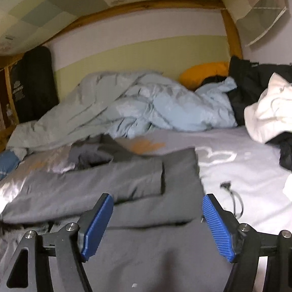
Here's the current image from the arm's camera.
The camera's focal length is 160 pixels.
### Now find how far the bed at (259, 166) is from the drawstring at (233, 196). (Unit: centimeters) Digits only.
13.0

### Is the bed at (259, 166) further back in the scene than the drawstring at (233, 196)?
yep

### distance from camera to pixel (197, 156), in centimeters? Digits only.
42.5

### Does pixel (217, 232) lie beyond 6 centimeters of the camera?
yep

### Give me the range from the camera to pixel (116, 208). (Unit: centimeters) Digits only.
28.1

